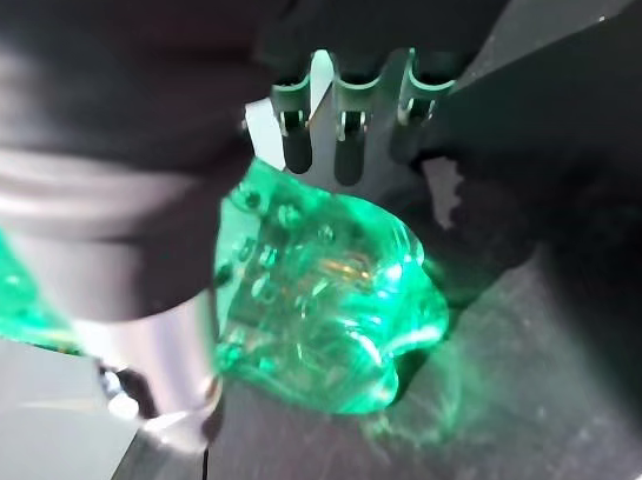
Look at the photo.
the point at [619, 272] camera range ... 9 cm
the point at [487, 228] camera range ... 12 cm
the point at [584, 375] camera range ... 9 cm
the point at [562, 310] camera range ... 10 cm
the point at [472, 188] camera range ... 14 cm
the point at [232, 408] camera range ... 22 cm
